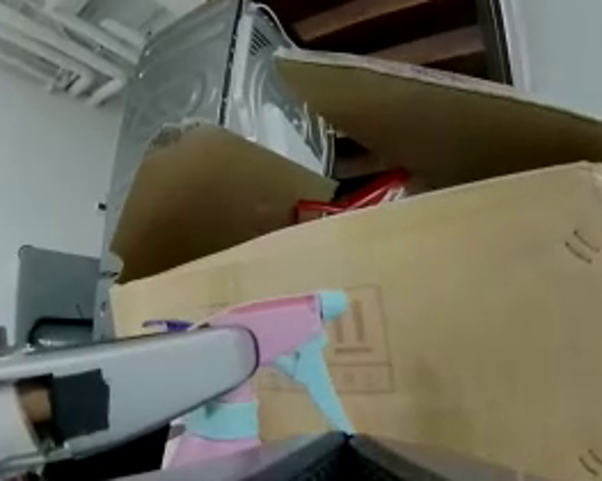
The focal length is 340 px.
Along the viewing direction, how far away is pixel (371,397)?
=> Approx. 202 mm
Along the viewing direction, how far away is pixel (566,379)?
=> Approx. 142 mm
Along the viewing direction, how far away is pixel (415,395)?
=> Approx. 187 mm
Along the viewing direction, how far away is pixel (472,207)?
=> Approx. 175 mm
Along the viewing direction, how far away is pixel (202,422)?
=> Approx. 134 mm
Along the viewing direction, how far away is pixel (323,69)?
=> Approx. 230 mm
